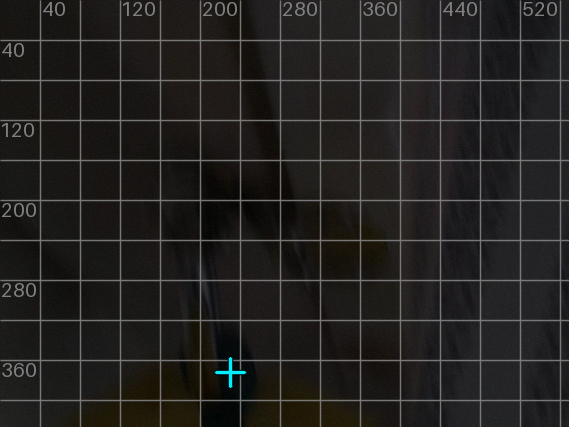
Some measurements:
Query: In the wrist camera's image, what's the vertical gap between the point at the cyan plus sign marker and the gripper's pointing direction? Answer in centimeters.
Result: Up 1.1 cm
